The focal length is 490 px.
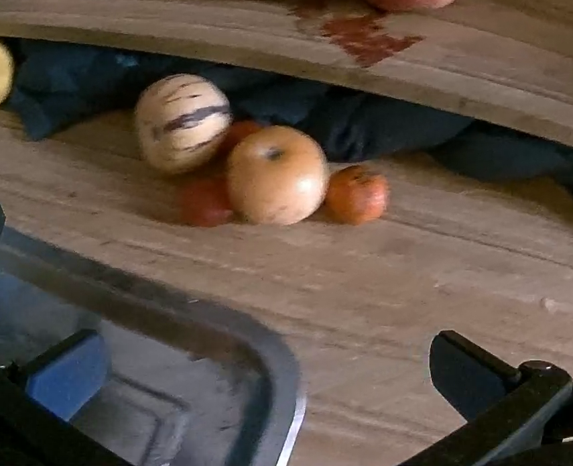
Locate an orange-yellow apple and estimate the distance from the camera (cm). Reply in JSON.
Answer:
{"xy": [277, 176], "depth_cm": 22.5}

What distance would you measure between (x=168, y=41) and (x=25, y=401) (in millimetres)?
208

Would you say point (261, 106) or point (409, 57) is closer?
point (409, 57)

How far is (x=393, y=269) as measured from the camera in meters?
0.239

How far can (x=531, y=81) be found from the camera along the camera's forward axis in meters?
0.216

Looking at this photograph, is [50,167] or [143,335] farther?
[50,167]

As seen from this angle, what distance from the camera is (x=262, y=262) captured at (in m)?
0.242

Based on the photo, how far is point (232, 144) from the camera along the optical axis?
0.838ft

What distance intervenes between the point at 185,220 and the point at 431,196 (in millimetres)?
130

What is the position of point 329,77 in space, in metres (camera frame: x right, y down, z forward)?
(0.021, -0.073, 0.228)

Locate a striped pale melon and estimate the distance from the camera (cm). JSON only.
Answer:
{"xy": [183, 133], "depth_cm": 23.4}

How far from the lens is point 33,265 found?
0.743 feet

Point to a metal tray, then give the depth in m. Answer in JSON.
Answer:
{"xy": [196, 330], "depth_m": 0.213}

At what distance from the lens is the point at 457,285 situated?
23.4 centimetres

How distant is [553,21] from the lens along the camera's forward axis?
0.241 m

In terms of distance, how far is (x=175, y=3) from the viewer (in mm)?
248

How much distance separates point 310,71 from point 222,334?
12.7 centimetres

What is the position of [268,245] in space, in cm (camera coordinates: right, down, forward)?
(-0.9, 0.6, 24.7)

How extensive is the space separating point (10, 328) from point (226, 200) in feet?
0.416
